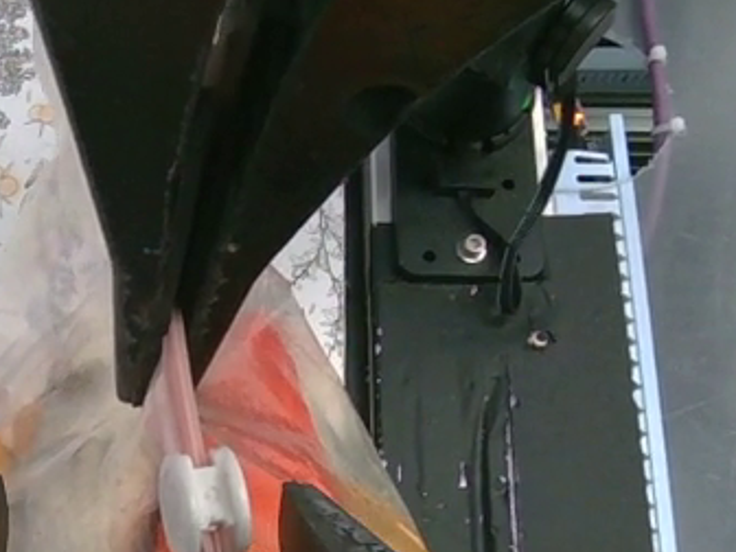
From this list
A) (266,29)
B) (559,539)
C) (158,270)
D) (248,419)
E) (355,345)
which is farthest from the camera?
(355,345)

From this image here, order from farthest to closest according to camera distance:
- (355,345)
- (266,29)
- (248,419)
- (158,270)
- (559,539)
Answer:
(355,345)
(559,539)
(248,419)
(158,270)
(266,29)

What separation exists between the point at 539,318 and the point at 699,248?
0.09 metres

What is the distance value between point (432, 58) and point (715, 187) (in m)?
0.46

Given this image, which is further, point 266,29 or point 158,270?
point 158,270

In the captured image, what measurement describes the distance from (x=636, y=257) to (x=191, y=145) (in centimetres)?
42.1

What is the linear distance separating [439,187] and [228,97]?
1.262ft

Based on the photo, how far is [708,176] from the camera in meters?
0.53

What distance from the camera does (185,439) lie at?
0.443ft

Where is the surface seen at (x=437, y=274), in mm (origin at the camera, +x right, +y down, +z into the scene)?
(31, 0, 476)

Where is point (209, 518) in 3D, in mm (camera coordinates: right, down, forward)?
(-22, 33, 127)

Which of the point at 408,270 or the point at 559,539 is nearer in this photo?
the point at 559,539

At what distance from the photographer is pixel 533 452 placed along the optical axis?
1.486 feet

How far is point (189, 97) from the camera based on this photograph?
0.10 m

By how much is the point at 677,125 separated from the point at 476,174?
0.354 ft

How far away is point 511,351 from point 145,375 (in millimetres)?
343

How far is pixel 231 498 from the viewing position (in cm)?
12.9

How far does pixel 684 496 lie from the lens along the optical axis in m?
0.46

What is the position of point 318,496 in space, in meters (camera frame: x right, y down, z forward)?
(-0.007, 0.032, 0.136)

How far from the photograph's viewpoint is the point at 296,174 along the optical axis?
4.46 inches

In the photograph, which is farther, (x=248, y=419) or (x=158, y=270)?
(x=248, y=419)

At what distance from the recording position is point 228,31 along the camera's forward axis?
0.333 ft

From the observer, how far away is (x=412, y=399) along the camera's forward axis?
45.7 centimetres
